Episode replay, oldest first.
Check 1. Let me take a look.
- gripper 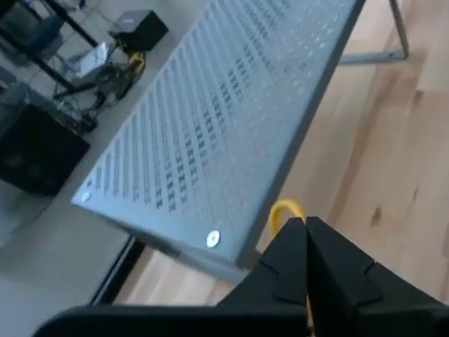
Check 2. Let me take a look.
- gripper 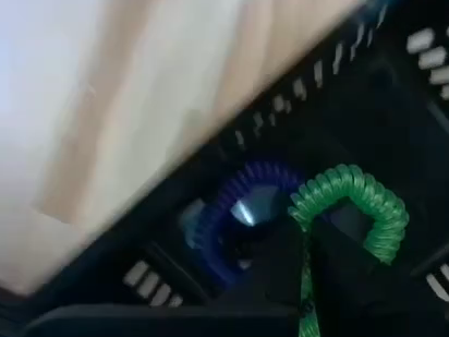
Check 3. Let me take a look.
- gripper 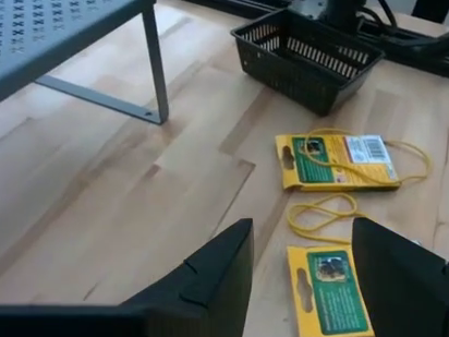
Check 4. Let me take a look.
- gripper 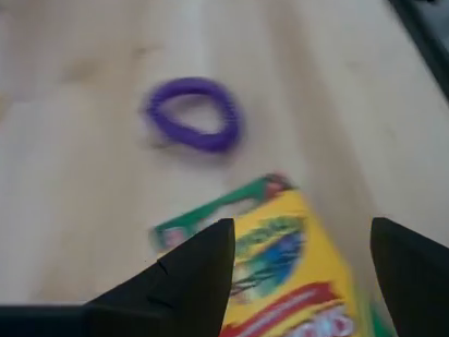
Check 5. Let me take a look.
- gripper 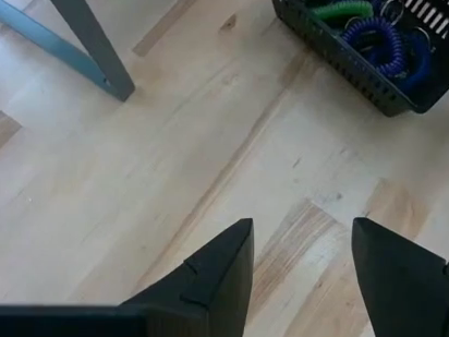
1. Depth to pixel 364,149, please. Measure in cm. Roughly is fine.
26cm
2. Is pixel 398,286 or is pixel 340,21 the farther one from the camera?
pixel 340,21
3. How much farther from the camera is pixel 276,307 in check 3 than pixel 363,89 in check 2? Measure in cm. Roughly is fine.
13cm
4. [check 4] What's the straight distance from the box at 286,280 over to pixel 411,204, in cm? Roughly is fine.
8cm
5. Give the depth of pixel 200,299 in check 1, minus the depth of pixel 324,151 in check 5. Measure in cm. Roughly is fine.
12cm
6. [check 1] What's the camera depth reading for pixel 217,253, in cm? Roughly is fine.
22cm
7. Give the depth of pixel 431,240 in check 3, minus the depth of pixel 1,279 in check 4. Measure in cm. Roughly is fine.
12cm
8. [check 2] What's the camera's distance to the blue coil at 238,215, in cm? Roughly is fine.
14cm
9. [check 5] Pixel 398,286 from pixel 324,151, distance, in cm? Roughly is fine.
20cm
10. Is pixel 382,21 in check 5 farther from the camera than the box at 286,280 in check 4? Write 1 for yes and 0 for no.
1
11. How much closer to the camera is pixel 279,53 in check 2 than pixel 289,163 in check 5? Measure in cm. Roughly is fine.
13cm
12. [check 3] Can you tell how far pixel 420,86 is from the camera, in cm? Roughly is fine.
44cm
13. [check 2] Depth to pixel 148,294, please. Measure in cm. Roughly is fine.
15cm
